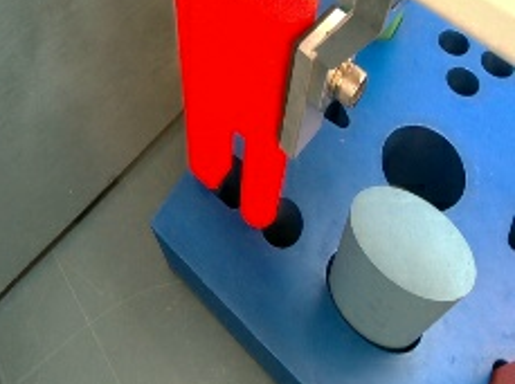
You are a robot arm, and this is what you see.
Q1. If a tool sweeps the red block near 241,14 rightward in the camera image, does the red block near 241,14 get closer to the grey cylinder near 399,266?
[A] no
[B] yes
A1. B

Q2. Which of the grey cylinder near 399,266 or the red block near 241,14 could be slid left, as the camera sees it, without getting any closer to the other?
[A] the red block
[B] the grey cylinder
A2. A

